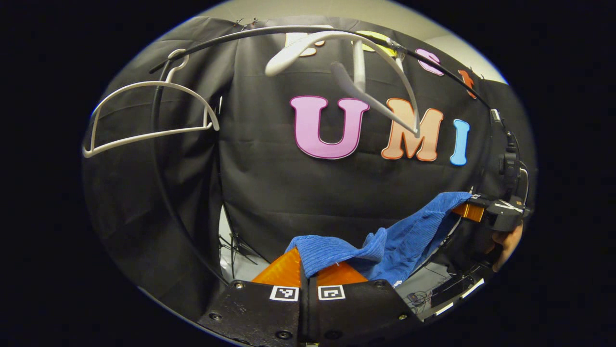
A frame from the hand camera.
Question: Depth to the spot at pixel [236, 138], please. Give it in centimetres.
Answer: 60 cm.

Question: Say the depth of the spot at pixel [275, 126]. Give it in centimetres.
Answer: 58 cm.

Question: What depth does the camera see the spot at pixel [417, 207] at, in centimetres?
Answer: 63 cm.

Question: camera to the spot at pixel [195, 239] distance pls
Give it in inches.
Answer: 18 in.

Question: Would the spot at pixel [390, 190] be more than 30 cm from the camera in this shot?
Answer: Yes.

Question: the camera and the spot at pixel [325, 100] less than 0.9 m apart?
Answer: Yes.

